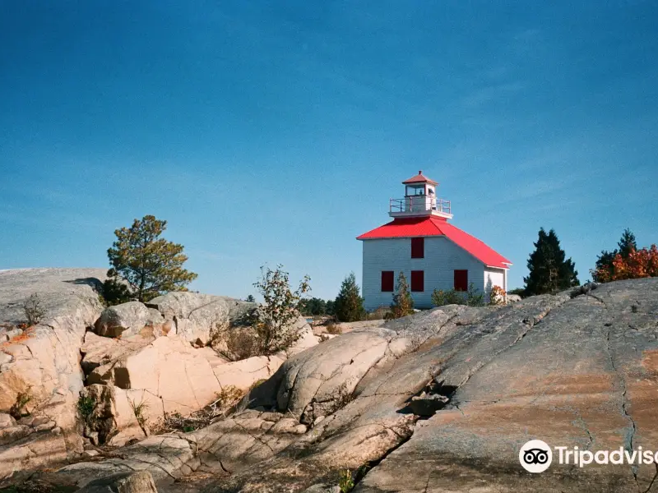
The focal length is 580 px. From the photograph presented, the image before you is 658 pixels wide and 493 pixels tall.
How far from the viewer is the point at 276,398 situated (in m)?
11.3

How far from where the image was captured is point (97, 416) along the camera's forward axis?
12496 millimetres

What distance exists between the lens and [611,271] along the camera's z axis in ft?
71.6

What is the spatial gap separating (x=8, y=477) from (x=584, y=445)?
29.7 feet

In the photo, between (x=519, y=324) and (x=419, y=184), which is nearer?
(x=519, y=324)

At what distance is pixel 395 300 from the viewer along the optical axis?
114ft

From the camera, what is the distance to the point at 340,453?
7.73m

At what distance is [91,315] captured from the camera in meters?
16.4

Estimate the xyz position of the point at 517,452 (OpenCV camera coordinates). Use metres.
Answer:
(2.10, 2.29, 6.45)

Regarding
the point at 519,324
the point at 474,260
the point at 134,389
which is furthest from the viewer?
the point at 474,260

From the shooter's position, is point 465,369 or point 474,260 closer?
point 465,369

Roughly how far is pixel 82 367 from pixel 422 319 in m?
8.26

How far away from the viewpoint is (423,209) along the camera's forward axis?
133ft

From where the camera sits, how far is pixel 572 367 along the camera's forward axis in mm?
8477

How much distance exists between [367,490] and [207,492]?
9.83 feet

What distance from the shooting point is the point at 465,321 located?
12319mm

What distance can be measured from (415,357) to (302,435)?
107 inches

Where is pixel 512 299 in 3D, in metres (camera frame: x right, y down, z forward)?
(10.86, 3.14, 34.25)

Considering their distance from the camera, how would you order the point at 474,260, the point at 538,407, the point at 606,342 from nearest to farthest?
the point at 538,407 < the point at 606,342 < the point at 474,260

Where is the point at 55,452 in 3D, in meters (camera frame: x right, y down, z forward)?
(-5.13, 3.87, 10.95)

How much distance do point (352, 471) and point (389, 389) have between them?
2.55 meters

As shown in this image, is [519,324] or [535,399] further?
[519,324]

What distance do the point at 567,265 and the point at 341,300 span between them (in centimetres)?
1965
